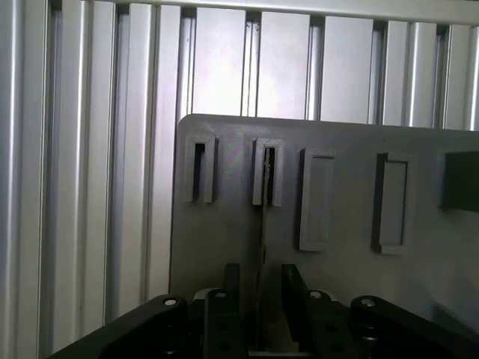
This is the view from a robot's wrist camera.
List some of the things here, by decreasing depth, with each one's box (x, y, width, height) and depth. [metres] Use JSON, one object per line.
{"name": "thin metal strip", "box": [464, 27, 15, 103], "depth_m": 0.185}
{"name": "thin metal strip", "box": [367, 29, 18, 95], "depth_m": 0.185}
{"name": "thin metal strip", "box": [305, 24, 18, 96], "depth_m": 0.184}
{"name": "thin metal strip", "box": [442, 25, 29, 104], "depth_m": 0.184}
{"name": "thin metal strip", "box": [405, 23, 31, 105], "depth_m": 0.184}
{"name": "thin metal strip", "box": [241, 19, 19, 98], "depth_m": 0.183}
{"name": "thin metal strip", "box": [381, 22, 28, 104], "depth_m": 0.183}
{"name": "thin metal strip", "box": [106, 13, 23, 309], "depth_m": 0.182}
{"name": "thin metal strip", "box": [320, 17, 53, 106], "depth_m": 0.182}
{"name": "thin metal strip", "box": [177, 16, 19, 106], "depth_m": 0.182}
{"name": "thin metal strip", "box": [117, 4, 39, 312], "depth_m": 0.181}
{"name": "thin metal strip", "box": [257, 13, 53, 106], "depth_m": 0.180}
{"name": "thin metal strip", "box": [52, 0, 39, 352], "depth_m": 0.179}
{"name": "thin metal strip", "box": [193, 7, 52, 108], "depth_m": 0.179}
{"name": "gray slotted plate", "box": [171, 115, 308, 214], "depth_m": 0.179}
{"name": "thin metal strip", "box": [147, 6, 34, 293], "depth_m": 0.179}
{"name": "thin metal strip", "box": [82, 1, 35, 335], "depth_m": 0.177}
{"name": "thin metal strip", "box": [16, 0, 33, 358], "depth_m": 0.176}

